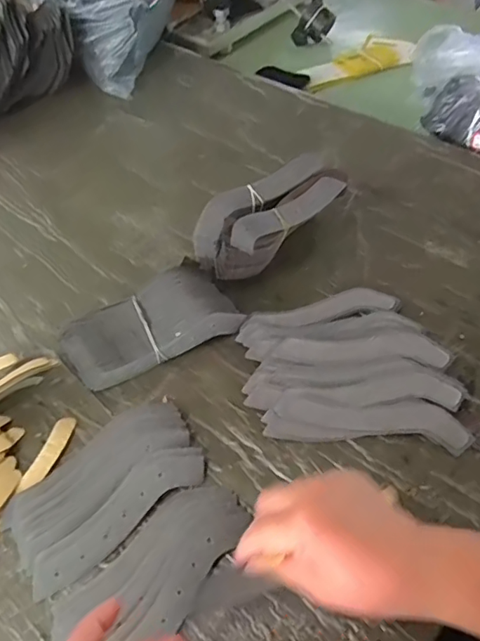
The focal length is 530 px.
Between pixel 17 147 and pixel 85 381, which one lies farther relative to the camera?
pixel 17 147

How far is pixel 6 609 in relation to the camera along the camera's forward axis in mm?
407

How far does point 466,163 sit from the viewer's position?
26.35 inches

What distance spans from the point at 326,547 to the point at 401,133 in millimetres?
591

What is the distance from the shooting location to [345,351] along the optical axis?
1.665 ft

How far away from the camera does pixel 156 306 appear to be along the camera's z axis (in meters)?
0.534

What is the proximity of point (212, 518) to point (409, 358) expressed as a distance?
0.228 meters

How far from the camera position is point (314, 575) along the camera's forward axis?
1.054ft

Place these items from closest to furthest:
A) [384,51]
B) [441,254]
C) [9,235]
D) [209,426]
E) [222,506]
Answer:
[222,506] < [209,426] < [441,254] < [9,235] < [384,51]

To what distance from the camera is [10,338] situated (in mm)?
573

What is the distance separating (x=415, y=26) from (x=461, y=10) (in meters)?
0.122

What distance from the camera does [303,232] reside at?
627 mm

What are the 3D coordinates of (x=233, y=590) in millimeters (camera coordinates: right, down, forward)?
(-5, 206, 400)

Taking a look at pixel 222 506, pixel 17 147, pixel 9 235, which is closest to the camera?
pixel 222 506

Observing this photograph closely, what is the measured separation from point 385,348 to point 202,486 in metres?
0.212

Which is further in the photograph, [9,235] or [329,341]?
[9,235]

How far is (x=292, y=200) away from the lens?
1.823ft

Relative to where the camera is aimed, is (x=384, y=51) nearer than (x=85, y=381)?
No

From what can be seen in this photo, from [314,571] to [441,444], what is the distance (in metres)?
0.189

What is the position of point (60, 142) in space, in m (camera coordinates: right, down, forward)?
(-0.263, -0.261, 0.775)

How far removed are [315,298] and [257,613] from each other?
306mm

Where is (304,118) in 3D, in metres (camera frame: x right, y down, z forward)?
(0.093, -0.291, 0.759)

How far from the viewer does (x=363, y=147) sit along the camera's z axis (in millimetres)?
707
